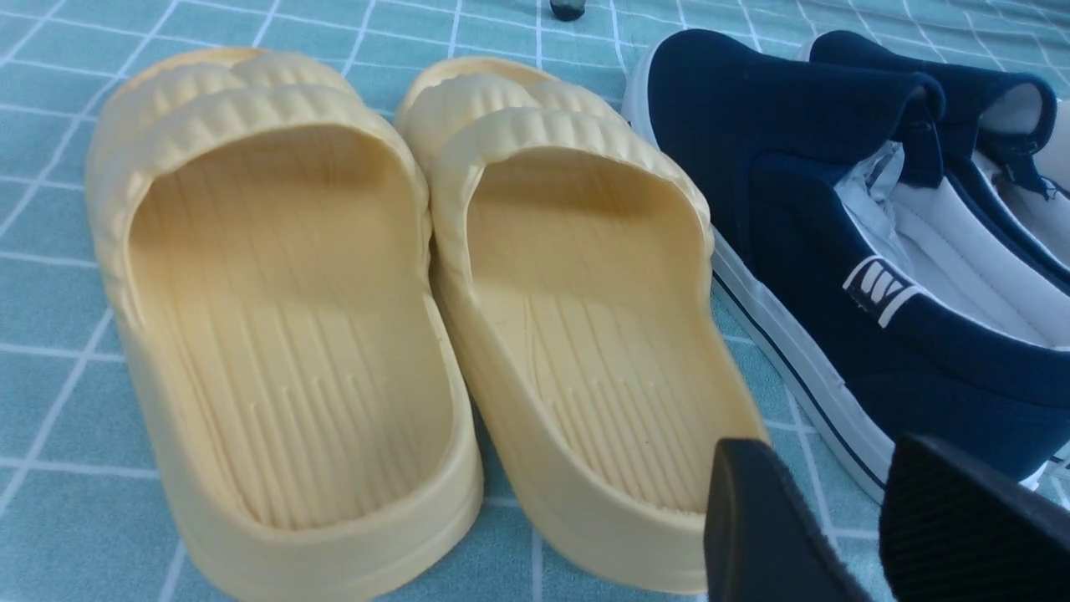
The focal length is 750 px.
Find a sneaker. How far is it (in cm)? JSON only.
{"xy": [900, 316], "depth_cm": 24.8}
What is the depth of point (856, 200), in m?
0.314
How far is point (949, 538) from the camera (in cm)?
10.2
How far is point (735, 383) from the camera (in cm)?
25.5
